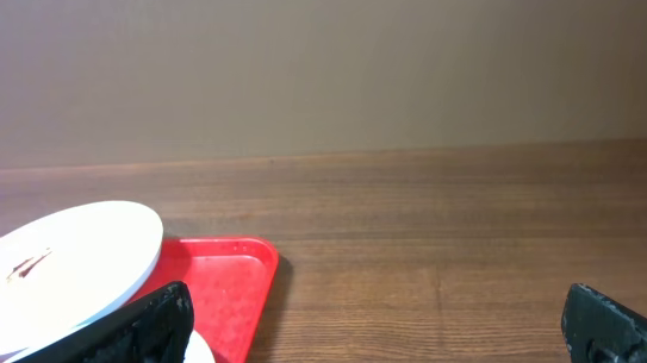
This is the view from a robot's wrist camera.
Question: In 3D, how far are the fingertips from the plate at 78,256?
Answer: 0.433 m

Question: Find the distance between the red tray at 223,267 and the camera.
Answer: 0.384 m

Question: If you want to line up with the red tray at 223,267, is it a left or a right move?
Answer: left

